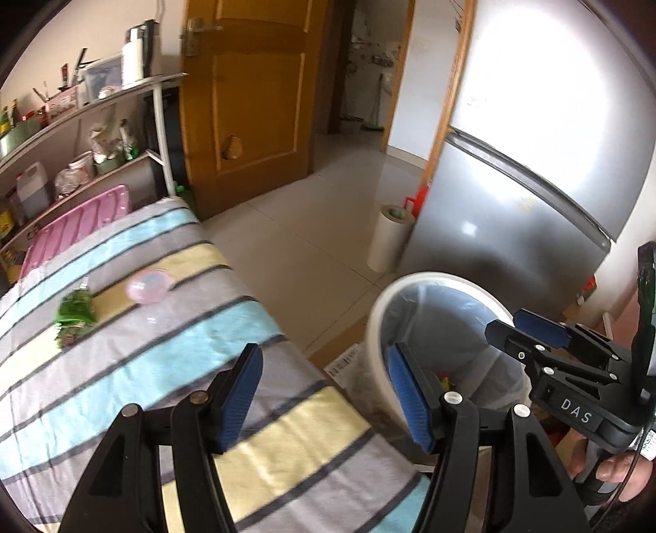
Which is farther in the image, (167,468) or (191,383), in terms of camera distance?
(191,383)

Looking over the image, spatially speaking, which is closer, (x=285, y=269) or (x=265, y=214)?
(x=285, y=269)

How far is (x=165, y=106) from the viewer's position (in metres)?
0.798

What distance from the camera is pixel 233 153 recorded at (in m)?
1.026

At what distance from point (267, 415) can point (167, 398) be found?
0.254 feet

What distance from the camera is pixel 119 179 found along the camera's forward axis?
2.591ft

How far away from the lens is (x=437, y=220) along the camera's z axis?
1.893 feet

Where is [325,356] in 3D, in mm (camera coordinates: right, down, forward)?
(3, 170, 560)

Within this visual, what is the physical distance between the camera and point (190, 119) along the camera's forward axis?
0.755 m

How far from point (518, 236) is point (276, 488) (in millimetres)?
608

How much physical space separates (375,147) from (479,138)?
7.185 feet

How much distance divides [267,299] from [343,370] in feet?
1.447

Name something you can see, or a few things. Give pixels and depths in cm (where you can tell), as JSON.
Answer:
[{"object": "white paper roll", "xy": [388, 238], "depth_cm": 87.5}, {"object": "pink round lid", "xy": [148, 286], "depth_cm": 17.6}, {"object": "wooden door", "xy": [246, 103], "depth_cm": 89.4}, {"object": "silver fridge", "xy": [533, 185]}, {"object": "green wrapper", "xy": [76, 314]}, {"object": "striped cloth", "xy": [123, 369], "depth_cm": 15.0}]

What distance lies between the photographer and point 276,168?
1288mm

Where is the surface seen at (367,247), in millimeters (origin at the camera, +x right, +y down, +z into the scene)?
(191, -155, 1118)

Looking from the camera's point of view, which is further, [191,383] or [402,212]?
[402,212]

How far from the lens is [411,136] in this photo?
6.362ft

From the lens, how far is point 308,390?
169mm
